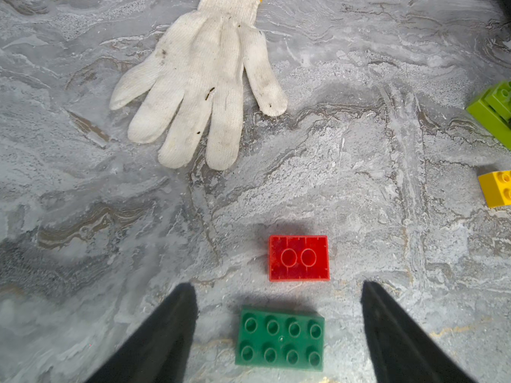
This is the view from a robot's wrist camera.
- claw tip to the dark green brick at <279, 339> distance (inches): 4.7
